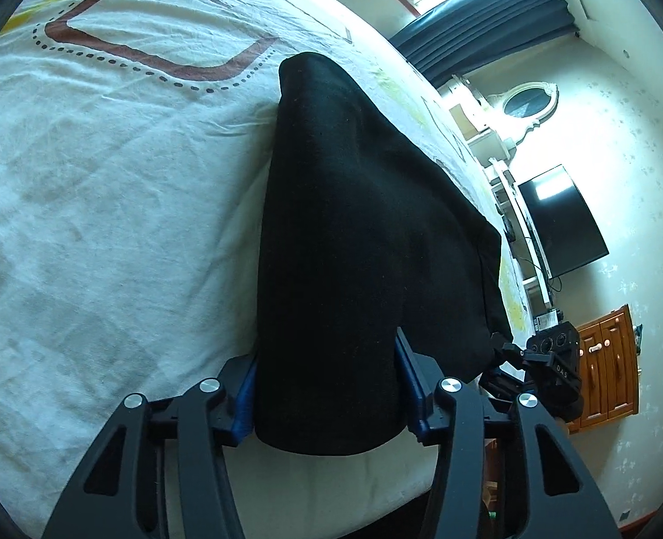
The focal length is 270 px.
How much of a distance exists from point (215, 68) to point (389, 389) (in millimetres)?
234

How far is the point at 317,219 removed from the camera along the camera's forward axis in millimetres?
99

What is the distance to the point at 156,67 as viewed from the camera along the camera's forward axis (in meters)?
0.114

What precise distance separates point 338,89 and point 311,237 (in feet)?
0.378

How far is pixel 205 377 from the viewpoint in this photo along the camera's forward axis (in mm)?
92

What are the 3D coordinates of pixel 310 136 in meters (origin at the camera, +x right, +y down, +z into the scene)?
(-0.009, -0.061, 0.113)

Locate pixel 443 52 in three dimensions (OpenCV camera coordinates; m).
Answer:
(1.225, -2.359, 2.044)

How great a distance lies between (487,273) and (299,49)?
1.167 ft

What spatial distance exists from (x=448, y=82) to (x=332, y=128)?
10.744ft

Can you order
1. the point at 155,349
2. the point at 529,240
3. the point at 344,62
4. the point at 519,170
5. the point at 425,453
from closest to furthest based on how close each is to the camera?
1. the point at 155,349
2. the point at 425,453
3. the point at 344,62
4. the point at 529,240
5. the point at 519,170

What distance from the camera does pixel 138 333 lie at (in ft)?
0.260

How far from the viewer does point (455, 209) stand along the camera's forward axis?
23.6 cm

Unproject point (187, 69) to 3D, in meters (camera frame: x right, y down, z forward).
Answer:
(-0.103, -0.143, 0.133)

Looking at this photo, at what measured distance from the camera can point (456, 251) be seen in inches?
8.79

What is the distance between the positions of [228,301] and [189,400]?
0.173ft

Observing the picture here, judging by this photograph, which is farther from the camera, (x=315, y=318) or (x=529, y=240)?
(x=529, y=240)

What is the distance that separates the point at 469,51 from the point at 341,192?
339.7 centimetres

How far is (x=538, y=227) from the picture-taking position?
1545 millimetres

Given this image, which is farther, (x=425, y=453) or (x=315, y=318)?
(x=425, y=453)

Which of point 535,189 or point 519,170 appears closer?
point 535,189

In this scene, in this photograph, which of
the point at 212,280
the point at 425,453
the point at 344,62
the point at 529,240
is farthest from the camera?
the point at 529,240

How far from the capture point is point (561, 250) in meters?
1.351

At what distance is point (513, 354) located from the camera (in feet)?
0.699
